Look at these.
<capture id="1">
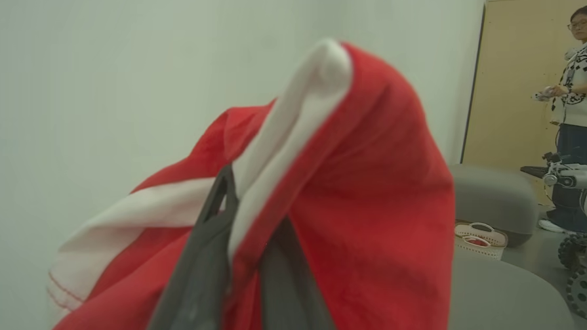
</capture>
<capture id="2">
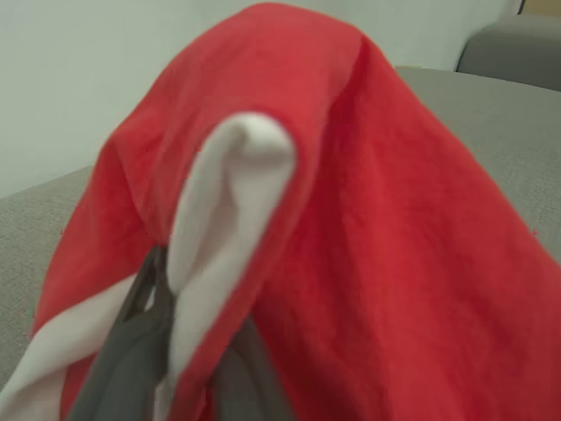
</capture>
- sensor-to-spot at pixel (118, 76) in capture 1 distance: 38.0 cm
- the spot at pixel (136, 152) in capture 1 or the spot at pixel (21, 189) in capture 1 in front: the spot at pixel (21, 189) in capture 1
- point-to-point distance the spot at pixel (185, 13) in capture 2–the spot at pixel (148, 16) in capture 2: 4.8 cm
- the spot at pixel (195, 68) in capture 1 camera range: 47.9 cm
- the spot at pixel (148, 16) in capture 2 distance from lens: 41.6 cm
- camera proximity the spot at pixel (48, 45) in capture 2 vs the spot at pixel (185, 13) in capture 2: the spot at pixel (48, 45) in capture 2
